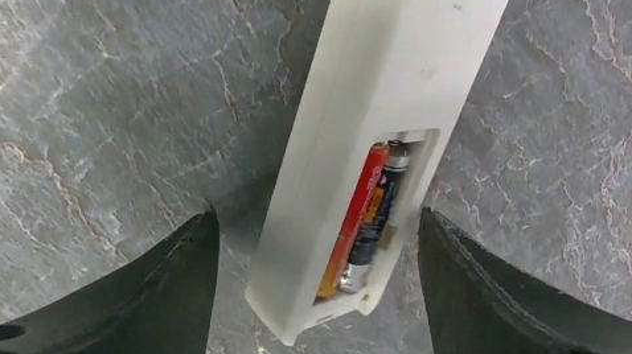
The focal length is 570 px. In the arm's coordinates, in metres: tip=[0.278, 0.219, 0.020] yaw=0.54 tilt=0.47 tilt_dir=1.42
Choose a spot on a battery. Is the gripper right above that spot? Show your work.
Battery: pixel (355, 275)
Where the gripper would land: (317, 223)
Gap right in the image ≈ 0.006 m
Gap up in the image ≈ -0.008 m
Image right, in the arm's axes = (cos(yaw), sin(yaw)) = (cos(0.54), sin(0.54)) = (0.858, 0.514)
Image up, in the arm's axes = (-sin(yaw), cos(yaw)) = (-0.514, 0.858)
Move = gap right · image right + gap up · image up = 0.006 · (0.858, 0.514) + (-0.008) · (-0.514, 0.858) = (0.009, -0.004) m
New position = tip + move = (0.278, 0.219) + (0.009, -0.004) = (0.287, 0.215) m
Distance to move = √(0.009² + (-0.004)²) = 0.010 m
Lined up (within 0.02 m)? 0.010 < 0.02, so yes
